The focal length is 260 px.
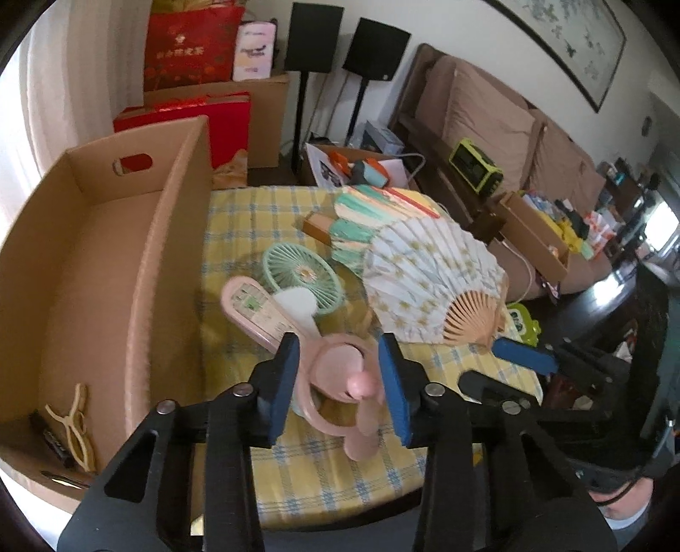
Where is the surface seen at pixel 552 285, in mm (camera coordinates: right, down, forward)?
(780, 41, 718)

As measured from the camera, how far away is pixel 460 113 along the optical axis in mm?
741

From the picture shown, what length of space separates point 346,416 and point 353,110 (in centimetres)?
100.1

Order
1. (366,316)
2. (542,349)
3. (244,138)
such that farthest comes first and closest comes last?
(244,138) → (366,316) → (542,349)

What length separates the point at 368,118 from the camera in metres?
1.01

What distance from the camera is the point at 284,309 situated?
0.19 metres

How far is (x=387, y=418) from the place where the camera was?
20.6cm

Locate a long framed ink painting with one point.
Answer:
[565, 46]

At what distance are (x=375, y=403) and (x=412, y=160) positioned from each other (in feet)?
2.82

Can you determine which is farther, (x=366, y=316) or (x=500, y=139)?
(x=500, y=139)

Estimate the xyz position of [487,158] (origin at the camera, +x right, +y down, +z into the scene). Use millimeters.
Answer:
(384, -296, 545)

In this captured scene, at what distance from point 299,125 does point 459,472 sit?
950 millimetres

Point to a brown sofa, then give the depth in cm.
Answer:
(488, 123), 75.6 cm

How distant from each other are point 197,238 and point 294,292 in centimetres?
12.4

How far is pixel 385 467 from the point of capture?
17.6 centimetres

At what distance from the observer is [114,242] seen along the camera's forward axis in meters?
0.24

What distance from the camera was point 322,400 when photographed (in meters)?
0.19

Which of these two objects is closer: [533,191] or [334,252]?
[334,252]

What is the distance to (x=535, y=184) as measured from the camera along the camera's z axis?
102.6 cm
